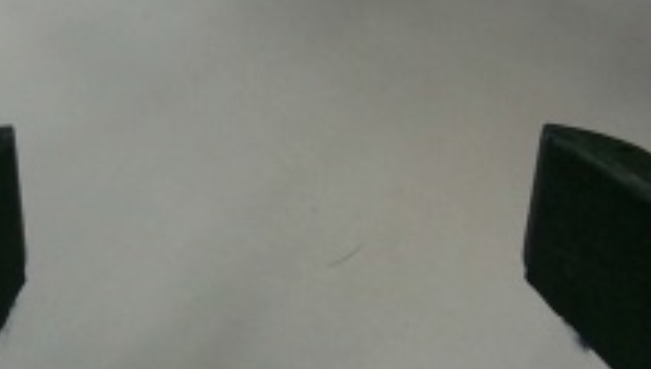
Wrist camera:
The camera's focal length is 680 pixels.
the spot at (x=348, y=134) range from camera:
22.5 cm
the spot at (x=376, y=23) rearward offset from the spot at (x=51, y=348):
11.7 cm
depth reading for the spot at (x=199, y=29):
23.6 cm
